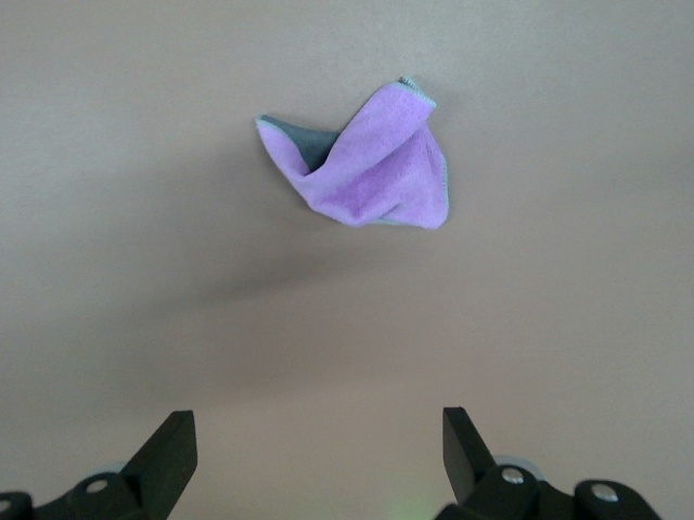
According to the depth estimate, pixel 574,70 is 38.6 cm from the camera.
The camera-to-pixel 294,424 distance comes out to 53.8 cm.
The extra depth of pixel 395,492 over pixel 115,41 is 20.4 cm.
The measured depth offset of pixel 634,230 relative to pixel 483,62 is 5.8 cm.
